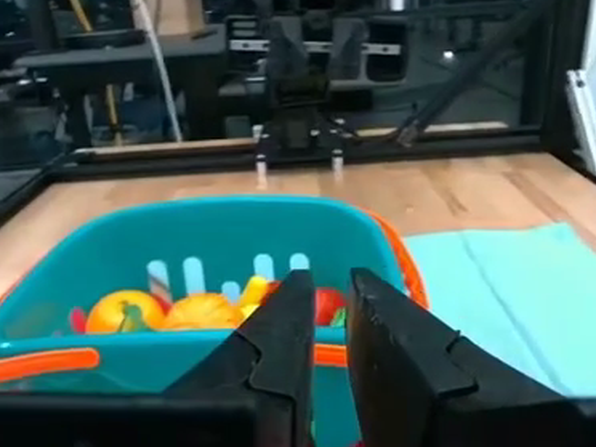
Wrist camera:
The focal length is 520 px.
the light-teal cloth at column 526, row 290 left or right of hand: Right.
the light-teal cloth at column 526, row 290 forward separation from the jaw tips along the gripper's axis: 274 mm.
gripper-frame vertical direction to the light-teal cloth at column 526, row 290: Down.
